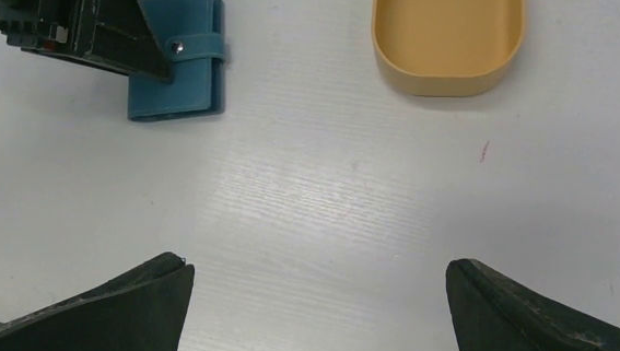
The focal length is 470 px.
Please compute the straight-line distance between pixel (194, 144) and pixel (36, 1). Measure in cm. Just the number. Answer: 14
Work out how far pixel (125, 332) is from the camera's viewpoint. Measure in cm. Just the number. Answer: 10
How far off is pixel (289, 208) from whoever took this picture? Measure in cm. Just the number. Answer: 36
